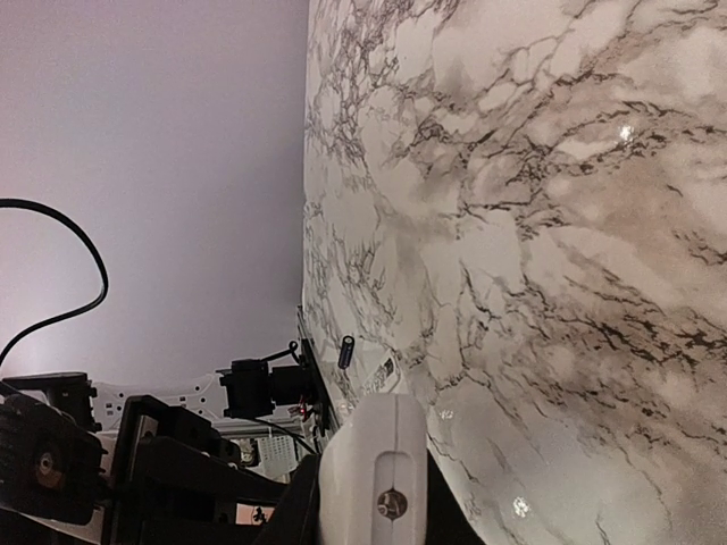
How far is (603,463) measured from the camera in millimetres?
86

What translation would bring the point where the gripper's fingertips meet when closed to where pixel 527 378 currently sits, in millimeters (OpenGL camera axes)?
(57, 14, -29)

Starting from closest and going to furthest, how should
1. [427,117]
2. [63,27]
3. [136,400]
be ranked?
[136,400] → [427,117] → [63,27]

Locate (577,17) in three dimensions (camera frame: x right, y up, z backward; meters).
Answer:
(0.065, 0.073, -0.084)

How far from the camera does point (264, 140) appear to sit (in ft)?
2.234

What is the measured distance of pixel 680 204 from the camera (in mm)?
65

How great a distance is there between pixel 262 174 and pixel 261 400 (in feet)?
1.308

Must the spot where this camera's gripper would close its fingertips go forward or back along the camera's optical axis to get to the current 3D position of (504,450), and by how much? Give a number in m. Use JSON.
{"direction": "forward", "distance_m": 0.040}

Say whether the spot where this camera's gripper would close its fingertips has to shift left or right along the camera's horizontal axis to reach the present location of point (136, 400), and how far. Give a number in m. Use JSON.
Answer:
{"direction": "left", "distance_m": 0.105}

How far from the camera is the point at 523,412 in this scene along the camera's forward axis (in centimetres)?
12.4

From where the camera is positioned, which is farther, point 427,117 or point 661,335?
point 427,117

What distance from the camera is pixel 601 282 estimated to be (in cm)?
9.1

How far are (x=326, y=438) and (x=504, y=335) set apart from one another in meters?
0.446

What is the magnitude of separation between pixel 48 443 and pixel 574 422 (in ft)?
0.532

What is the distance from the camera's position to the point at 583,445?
0.310 feet

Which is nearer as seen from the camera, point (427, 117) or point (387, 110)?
point (427, 117)

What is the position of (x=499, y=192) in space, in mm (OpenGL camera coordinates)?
(53, 28, -136)

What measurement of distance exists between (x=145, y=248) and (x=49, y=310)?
27.2 centimetres

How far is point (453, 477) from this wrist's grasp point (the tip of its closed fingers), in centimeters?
10.5

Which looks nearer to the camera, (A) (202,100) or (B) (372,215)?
(B) (372,215)

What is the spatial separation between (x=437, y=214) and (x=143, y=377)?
0.774 meters

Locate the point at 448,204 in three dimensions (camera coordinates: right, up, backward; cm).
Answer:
(4.3, 3.0, -17.5)

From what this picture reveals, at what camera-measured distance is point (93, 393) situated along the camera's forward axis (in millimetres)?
409

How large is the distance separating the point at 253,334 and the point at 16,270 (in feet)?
1.772

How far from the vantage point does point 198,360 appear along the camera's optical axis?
0.754 metres

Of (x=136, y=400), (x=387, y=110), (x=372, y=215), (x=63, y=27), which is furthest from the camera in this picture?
(x=63, y=27)

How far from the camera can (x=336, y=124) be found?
1.277ft
